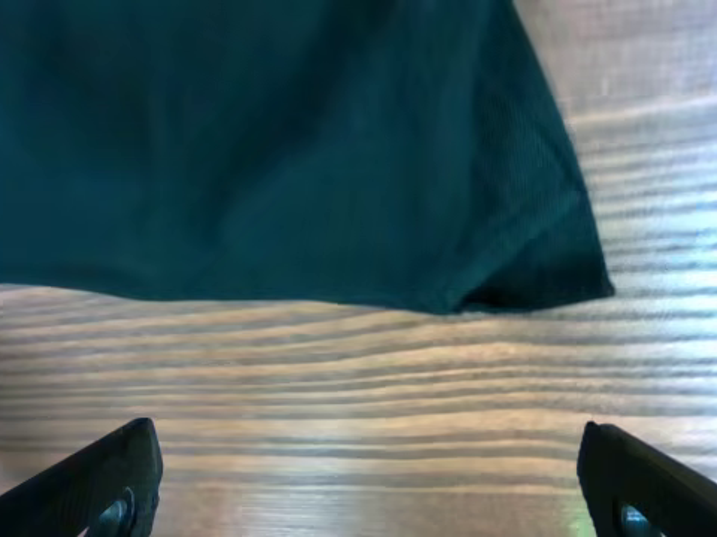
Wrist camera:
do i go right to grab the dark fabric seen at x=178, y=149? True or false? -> false
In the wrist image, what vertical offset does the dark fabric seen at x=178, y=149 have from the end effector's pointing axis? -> up 4.2 cm
